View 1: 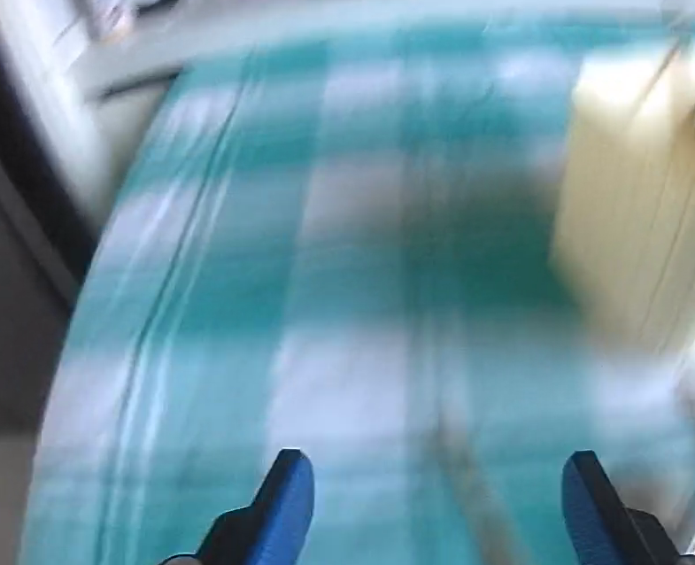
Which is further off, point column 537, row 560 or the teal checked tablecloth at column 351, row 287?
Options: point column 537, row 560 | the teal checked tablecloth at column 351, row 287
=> the teal checked tablecloth at column 351, row 287
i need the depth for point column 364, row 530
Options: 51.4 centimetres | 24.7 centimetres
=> 24.7 centimetres
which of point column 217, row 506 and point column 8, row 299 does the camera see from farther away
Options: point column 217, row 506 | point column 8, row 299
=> point column 8, row 299
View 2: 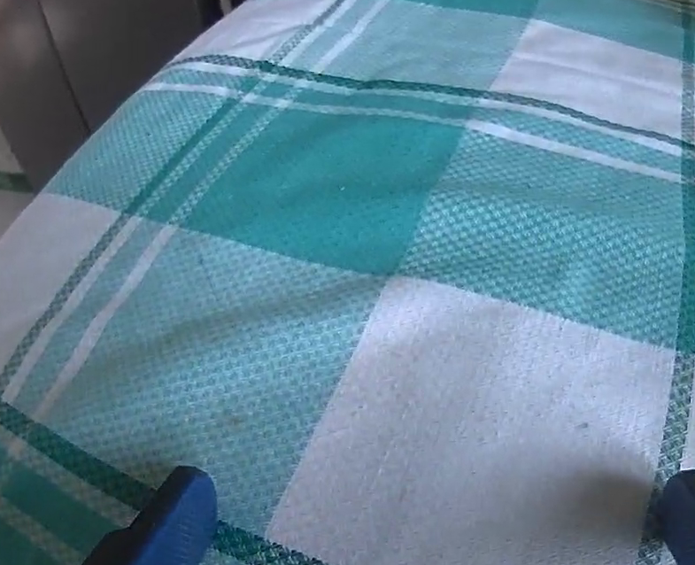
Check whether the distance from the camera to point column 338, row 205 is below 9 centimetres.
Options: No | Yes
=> No
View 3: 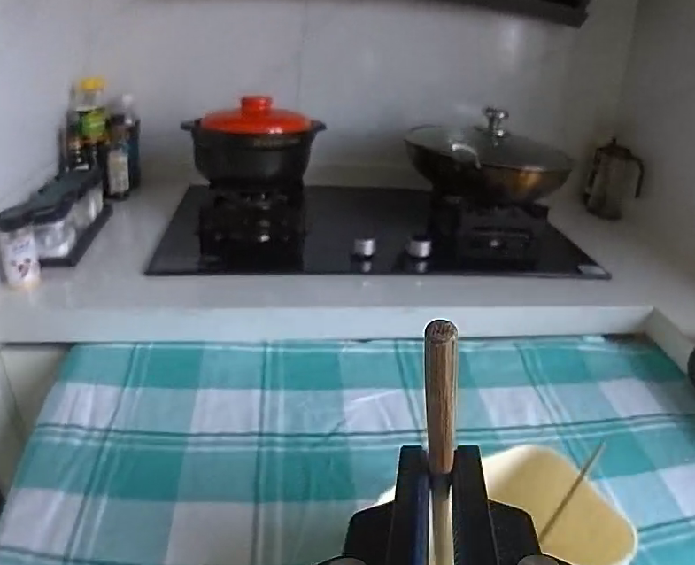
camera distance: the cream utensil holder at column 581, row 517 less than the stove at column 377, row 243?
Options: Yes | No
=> Yes
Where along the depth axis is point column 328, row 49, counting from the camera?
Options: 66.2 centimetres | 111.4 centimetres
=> 111.4 centimetres
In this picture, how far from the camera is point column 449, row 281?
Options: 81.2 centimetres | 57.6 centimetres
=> 81.2 centimetres
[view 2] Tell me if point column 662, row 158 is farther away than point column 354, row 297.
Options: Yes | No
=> Yes
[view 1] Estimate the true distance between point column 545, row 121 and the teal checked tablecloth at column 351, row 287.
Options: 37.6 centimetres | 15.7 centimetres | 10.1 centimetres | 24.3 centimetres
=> 24.3 centimetres
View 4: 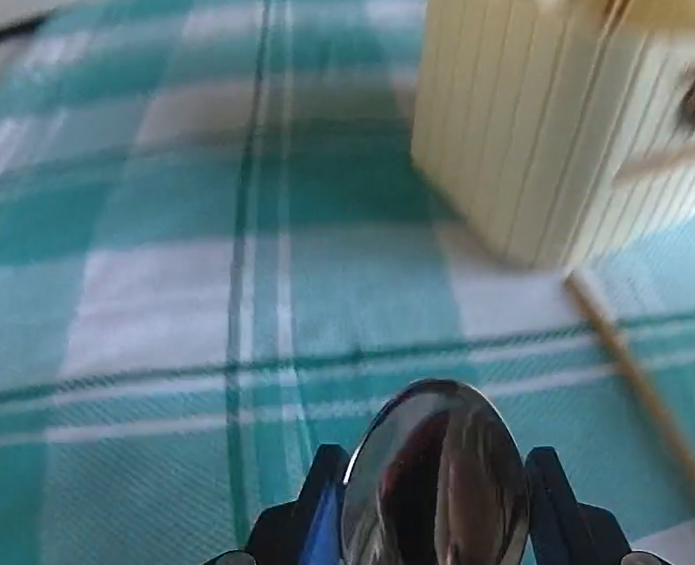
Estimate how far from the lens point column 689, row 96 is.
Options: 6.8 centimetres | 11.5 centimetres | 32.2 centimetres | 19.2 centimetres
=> 19.2 centimetres
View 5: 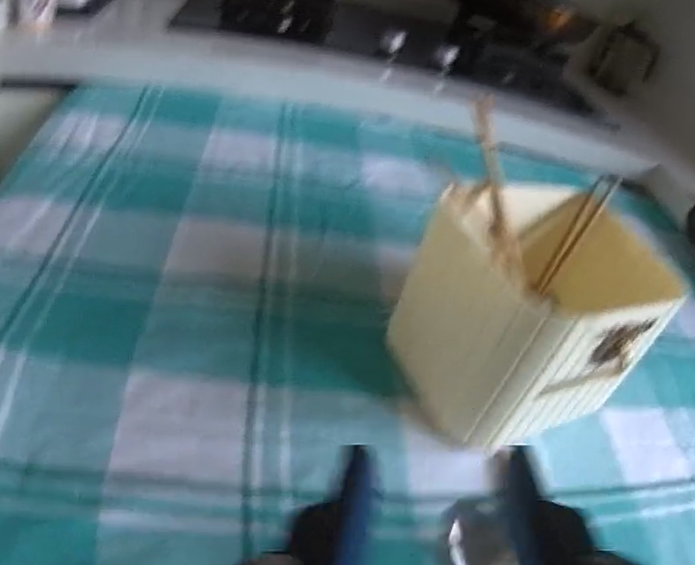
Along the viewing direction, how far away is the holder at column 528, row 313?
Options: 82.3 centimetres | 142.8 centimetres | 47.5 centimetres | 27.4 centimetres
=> 27.4 centimetres
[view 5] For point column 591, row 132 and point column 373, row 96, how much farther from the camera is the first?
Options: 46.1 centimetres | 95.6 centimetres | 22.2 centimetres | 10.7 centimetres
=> 10.7 centimetres
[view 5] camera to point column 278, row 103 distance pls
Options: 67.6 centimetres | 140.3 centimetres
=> 67.6 centimetres
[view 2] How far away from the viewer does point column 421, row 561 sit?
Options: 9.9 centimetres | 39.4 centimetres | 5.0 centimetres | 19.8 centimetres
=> 9.9 centimetres
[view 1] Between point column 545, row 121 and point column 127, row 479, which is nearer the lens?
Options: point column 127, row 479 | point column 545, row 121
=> point column 127, row 479
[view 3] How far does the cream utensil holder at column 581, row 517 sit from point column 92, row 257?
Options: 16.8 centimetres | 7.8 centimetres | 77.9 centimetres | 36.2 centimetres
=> 77.9 centimetres
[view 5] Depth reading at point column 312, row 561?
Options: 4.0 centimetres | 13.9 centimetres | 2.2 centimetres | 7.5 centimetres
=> 7.5 centimetres
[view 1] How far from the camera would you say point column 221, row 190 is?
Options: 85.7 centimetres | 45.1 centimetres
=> 45.1 centimetres
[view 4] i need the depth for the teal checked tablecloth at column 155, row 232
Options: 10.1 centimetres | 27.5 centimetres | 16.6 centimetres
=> 27.5 centimetres
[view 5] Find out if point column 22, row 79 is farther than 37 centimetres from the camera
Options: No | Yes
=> Yes
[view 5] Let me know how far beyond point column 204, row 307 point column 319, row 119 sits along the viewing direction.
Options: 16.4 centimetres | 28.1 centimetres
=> 28.1 centimetres
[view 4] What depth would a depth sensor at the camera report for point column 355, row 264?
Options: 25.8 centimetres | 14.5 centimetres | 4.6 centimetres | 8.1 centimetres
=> 25.8 centimetres
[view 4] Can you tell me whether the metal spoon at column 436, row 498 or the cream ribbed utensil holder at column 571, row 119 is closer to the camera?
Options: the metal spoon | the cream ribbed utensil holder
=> the metal spoon
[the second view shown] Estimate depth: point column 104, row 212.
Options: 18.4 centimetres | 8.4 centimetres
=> 18.4 centimetres
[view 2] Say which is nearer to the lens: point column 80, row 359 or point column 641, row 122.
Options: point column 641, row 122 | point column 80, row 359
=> point column 80, row 359
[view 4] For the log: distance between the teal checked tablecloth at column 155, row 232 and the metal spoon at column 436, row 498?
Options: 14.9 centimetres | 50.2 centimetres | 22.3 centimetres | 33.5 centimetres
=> 22.3 centimetres
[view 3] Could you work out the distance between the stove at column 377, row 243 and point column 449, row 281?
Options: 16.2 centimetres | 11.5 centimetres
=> 16.2 centimetres
